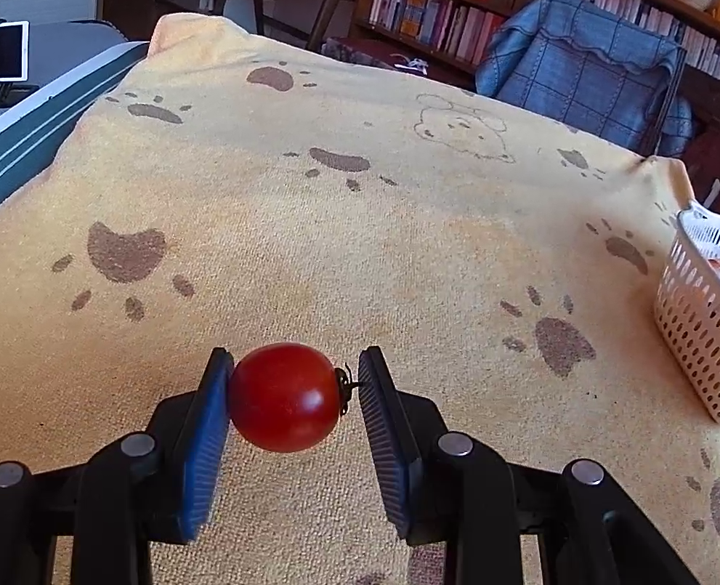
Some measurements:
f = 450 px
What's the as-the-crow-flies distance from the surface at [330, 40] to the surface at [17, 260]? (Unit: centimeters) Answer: 164.3 cm
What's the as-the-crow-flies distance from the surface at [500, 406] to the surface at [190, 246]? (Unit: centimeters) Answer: 16.7 cm
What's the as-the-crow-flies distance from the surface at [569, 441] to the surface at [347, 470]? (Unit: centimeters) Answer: 11.1 cm
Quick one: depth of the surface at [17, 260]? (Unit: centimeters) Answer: 16.1 cm
